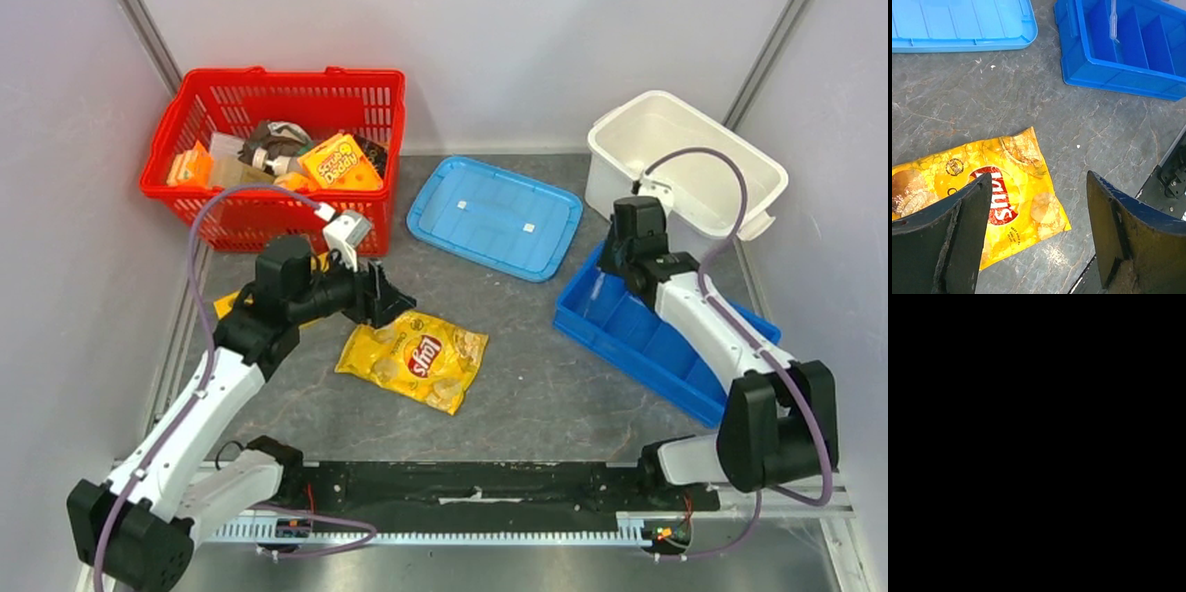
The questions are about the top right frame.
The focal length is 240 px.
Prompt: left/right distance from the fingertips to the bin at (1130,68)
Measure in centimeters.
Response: 16.0cm to the right.

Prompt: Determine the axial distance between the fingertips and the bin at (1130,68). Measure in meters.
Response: About 0.299m.

